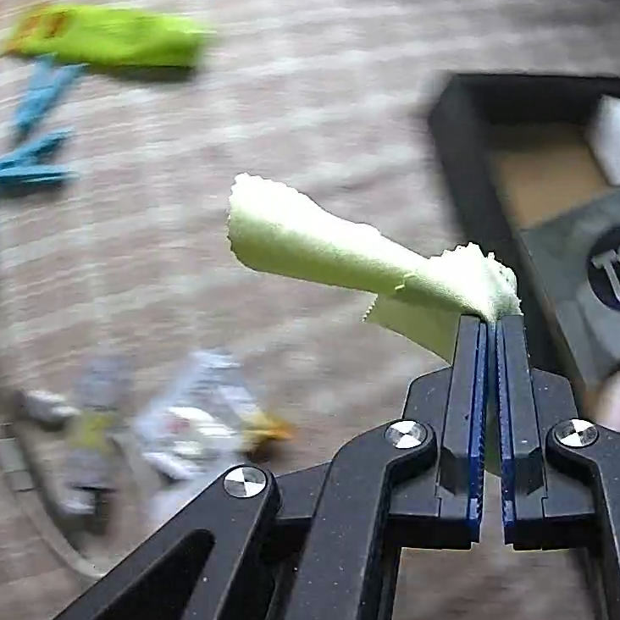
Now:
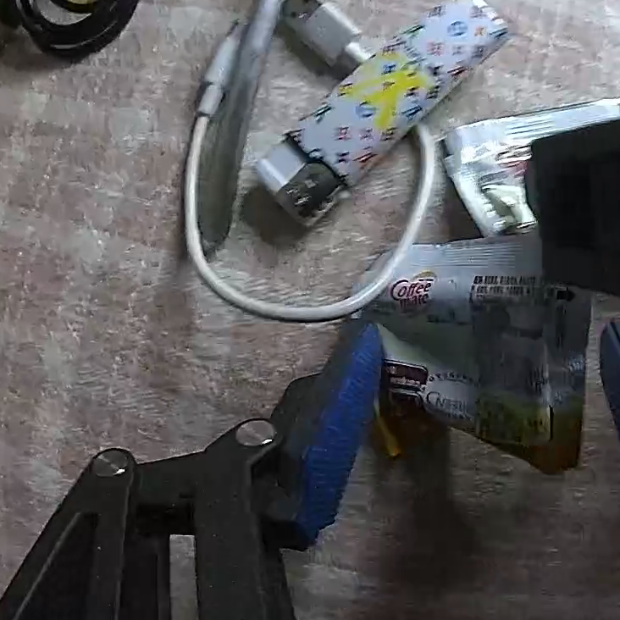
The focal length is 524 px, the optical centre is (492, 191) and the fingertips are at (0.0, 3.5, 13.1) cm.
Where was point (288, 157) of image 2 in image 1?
[79, 494]
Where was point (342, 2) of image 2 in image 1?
[36, 381]
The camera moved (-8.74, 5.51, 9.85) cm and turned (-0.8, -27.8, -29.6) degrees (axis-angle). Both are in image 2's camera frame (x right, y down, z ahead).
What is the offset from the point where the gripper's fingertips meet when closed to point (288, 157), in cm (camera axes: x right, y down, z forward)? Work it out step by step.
In image 1: (79, 494)
Lens distortion: too large to triangulate
Depth ≈ 13.9 cm
Right of the camera ≈ -5.7 cm
Down from the camera ≈ -0.9 cm
Offset = (right, down, depth) - fingertips = (-5.7, -0.9, 13.9) - (0.0, 3.5, 13.1) = (-5.7, -4.4, 0.8) cm
Would closing now pinch that exact spot? no
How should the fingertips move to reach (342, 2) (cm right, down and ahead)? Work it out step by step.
In image 1: (36, 381)
Lens distortion: too large to triangulate
Depth ≈ 16.4 cm
Right of the camera ≈ -5.1 cm
Down from the camera ≈ -6.4 cm
Offset = (right, down, depth) - fingertips = (-5.1, -6.4, 16.4) - (0.0, 3.5, 13.1) = (-5.1, -9.9, 3.3) cm
Would closing now pinch that exact spot? no
